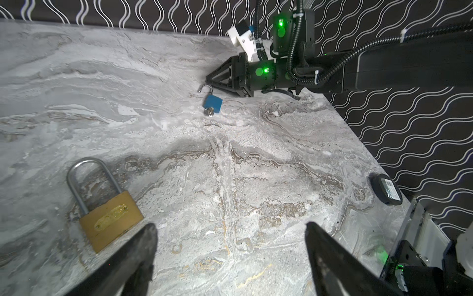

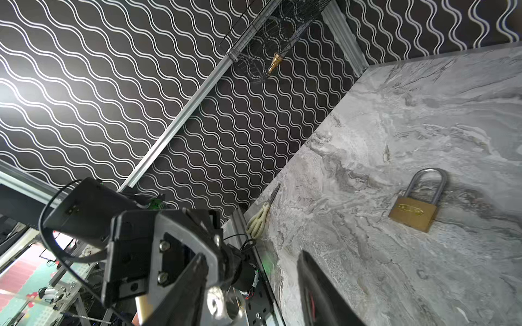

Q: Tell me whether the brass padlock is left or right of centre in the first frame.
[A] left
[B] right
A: [A]
